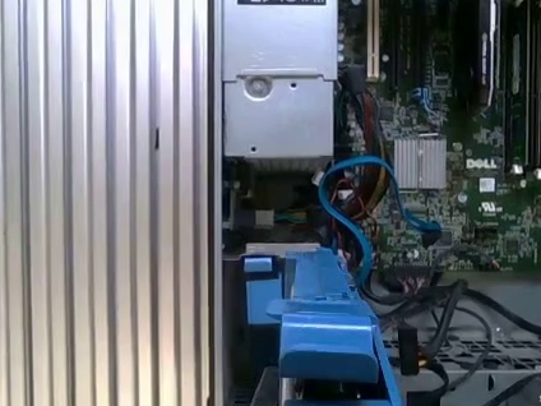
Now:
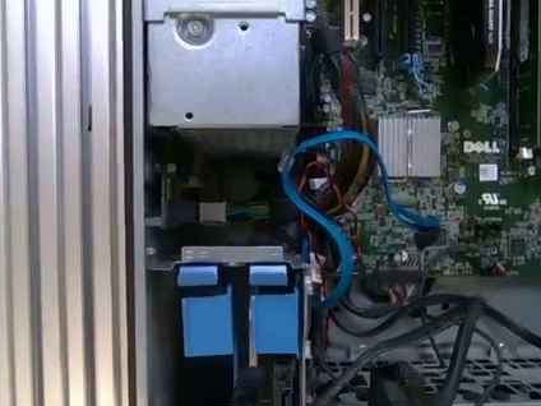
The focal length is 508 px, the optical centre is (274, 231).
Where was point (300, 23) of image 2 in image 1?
[334, 81]
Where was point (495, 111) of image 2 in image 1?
[493, 134]
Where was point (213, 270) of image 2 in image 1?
[269, 260]
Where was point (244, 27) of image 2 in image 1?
[293, 85]
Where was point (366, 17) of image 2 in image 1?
[385, 57]
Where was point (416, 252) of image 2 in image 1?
[425, 250]
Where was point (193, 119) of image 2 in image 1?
[256, 151]
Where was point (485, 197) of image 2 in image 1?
[484, 205]
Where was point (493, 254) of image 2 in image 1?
[490, 253]
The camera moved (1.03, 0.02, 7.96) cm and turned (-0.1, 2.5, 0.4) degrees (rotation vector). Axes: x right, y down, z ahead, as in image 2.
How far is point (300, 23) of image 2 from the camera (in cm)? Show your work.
In image 1: (334, 81)
Lens distortion: small
With the camera's turn undone = (334, 81) rotated by (0.1, -2.5, -0.4) degrees = (311, 80)
Parallax in y = 80 − 23 = 57 px
Pixels from centre = 80 − 231 = -151 px
Depth = (focal length × move down − pixels from centre × move ahead) ÷ parallax = (508 × 0.02 − (-151) × 7.96) ÷ 57 = (10.16 − (-1201.96)) ÷ 57 = 1212.12 ÷ 57 = 21.3 cm
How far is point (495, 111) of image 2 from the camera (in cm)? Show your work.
In image 1: (493, 134)
Lens distortion: small
With the camera's turn undone = (493, 134) rotated by (0.1, -2.5, -0.4) degrees = (467, 133)
Parallax in x = 467 − 495 = -28 px
Pixels from centre = 467 − 274 = 193 px
Depth = (focal length × move right − pixels from centre × move ahead) ÷ parallax = (508 × 1.03 − 193 × 7.96) ÷ (-28) = (523.24 − 1536.28) ÷ (-28) = -1013.04 ÷ (-28) = 36.2 cm
